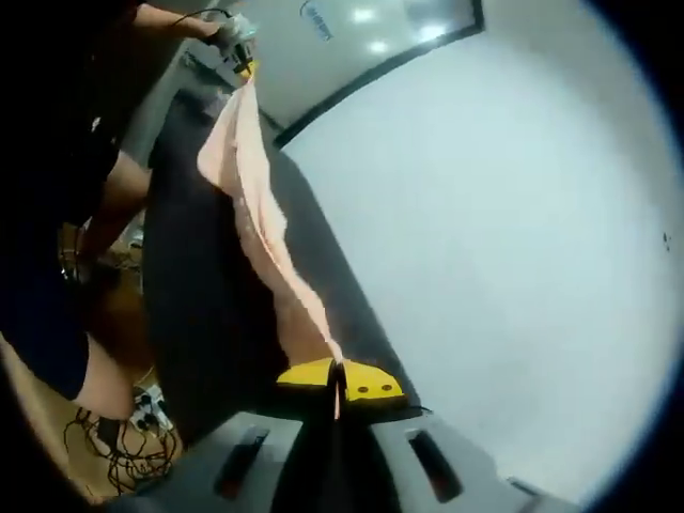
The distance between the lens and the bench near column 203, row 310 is 0.235 meters.
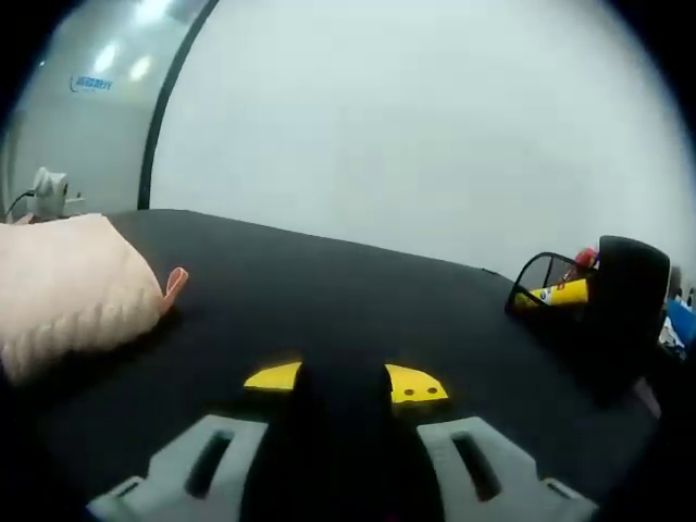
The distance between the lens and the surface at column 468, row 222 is 0.505 meters.
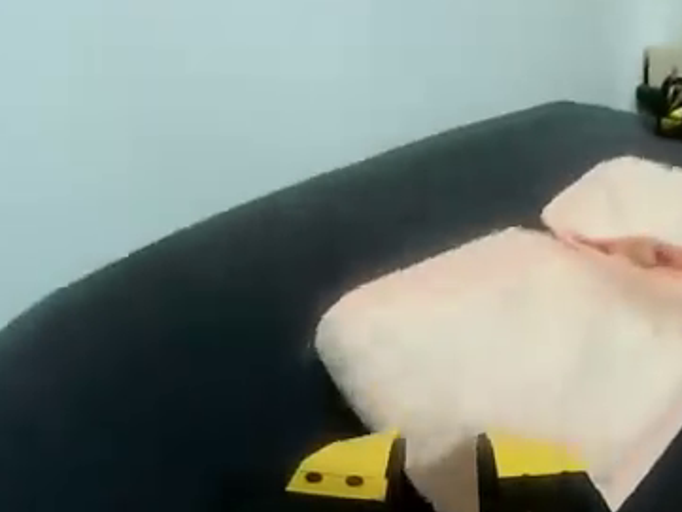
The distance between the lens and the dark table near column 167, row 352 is 0.267 meters.
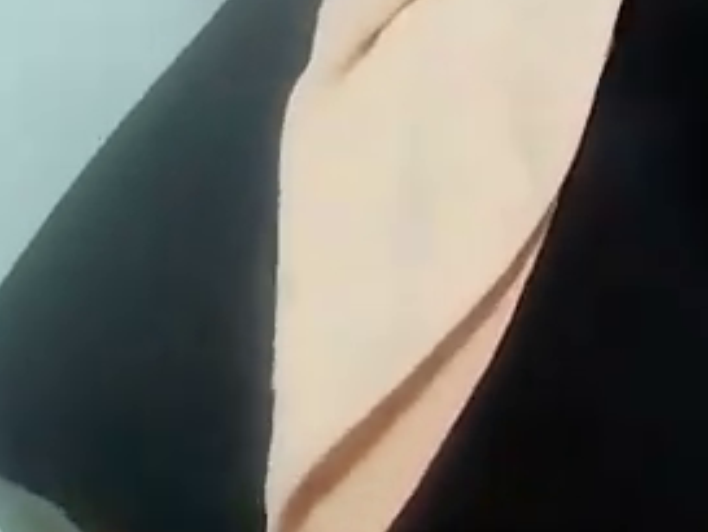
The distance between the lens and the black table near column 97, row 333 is 0.344 meters.
